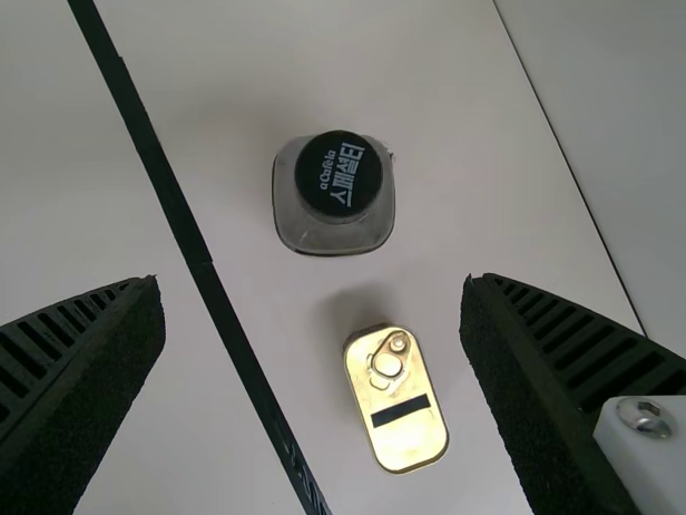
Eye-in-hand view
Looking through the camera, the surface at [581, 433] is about 6.3 cm away.
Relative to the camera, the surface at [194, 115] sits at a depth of 35.0 cm.
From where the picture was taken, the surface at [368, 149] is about 19.2 cm away.
